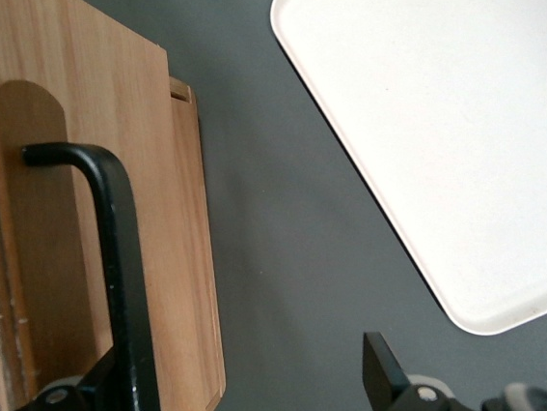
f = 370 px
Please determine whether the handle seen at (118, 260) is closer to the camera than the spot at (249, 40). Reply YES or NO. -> YES.
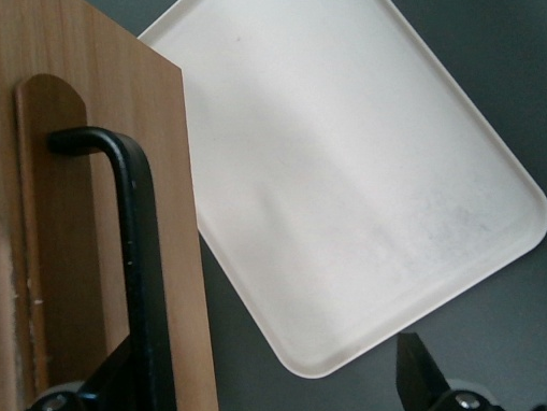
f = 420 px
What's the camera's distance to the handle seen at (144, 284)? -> Roughly 5.0 inches.
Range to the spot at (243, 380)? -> Roughly 16.1 inches.
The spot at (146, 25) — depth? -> Roughly 17.3 inches.
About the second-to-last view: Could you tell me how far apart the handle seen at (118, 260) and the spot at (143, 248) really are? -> Roughly 3.1 inches.
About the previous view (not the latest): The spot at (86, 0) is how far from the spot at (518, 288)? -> Roughly 21.2 inches.
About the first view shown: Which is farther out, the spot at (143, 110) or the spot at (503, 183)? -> The spot at (503, 183).
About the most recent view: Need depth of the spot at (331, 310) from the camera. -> Roughly 15.0 inches.
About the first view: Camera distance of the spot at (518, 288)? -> Roughly 13.4 inches.
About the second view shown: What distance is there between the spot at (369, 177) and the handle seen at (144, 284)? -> Roughly 10.9 inches.
